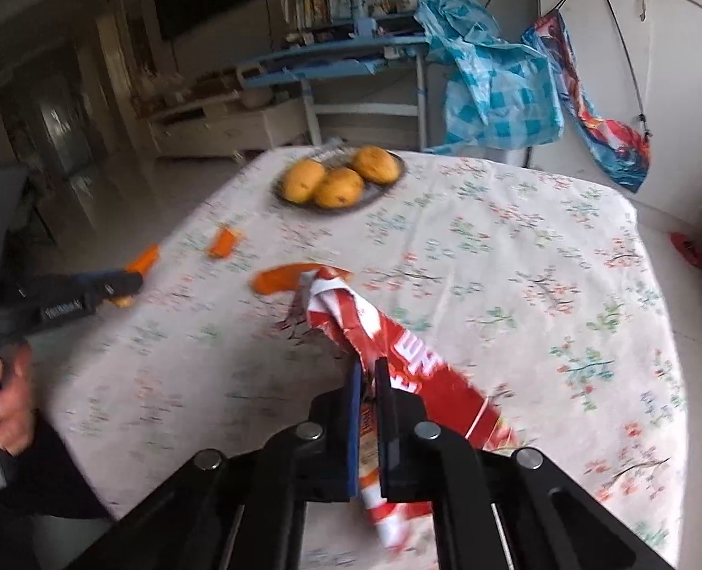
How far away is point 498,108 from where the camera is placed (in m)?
0.85

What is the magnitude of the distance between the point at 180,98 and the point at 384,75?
1466 millimetres

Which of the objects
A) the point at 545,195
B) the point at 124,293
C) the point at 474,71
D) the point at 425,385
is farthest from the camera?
the point at 474,71

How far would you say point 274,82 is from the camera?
103.3 cm

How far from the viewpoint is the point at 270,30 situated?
4.551 feet

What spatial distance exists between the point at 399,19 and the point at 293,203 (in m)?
1.20

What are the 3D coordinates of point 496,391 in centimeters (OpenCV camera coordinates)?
(8.5, 6.3, 17.0)

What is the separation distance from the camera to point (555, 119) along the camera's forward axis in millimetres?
726

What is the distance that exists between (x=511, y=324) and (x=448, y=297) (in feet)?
0.17

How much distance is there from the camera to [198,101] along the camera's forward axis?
5.148 ft

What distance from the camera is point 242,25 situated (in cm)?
142.4

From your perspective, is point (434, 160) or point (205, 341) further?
point (434, 160)

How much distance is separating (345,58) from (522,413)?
45.54 inches

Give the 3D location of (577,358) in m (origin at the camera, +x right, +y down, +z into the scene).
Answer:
(0.147, 0.048, 0.171)

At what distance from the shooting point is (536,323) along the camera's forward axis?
0.651 feet

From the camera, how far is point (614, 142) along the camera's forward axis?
2.403 ft

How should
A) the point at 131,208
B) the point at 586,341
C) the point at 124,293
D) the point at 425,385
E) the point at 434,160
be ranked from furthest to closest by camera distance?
1. the point at 131,208
2. the point at 434,160
3. the point at 124,293
4. the point at 586,341
5. the point at 425,385

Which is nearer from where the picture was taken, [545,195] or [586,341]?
[586,341]

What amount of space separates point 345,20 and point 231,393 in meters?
1.57

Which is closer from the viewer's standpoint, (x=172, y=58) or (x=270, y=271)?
(x=270, y=271)

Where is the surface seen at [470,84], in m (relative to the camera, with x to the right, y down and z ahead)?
(0.358, -0.622, 0.812)

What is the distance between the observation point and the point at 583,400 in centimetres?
14.9

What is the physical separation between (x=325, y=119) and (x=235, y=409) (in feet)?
5.49
